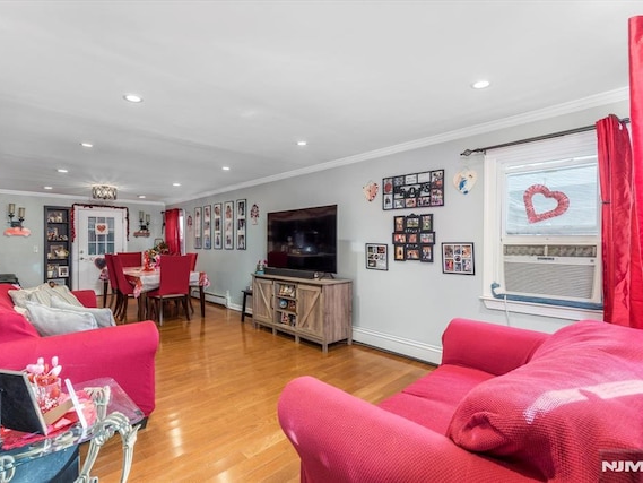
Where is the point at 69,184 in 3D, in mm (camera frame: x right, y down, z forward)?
(-4380, -981, 5761)

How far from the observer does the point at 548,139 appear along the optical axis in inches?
106

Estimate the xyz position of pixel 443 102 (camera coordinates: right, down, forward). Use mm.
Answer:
(884, -1012, 2523)

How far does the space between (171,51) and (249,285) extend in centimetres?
433

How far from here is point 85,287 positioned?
7.36 metres

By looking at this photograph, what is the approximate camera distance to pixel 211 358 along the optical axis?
139 inches

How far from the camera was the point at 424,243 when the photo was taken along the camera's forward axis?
135 inches

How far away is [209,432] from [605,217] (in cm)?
292

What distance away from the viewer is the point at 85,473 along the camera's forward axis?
1.35 m

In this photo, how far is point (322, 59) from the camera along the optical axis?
1.90 meters

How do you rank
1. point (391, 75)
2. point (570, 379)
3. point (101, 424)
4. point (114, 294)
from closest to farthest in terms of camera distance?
point (570, 379)
point (101, 424)
point (391, 75)
point (114, 294)

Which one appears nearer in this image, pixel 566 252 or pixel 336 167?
pixel 566 252

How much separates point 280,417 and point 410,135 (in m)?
2.84

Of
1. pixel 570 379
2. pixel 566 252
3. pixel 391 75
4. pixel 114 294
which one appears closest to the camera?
pixel 570 379

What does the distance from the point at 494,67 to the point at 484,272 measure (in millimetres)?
1670

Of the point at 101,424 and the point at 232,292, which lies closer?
the point at 101,424

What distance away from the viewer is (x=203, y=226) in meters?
6.98

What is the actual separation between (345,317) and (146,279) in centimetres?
296

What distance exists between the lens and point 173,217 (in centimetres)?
782

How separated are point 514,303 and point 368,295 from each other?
1510 millimetres

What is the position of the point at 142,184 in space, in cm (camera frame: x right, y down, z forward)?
(-316, -100, 591)

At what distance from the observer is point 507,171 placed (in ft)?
9.62

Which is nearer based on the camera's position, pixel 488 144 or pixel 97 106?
pixel 97 106
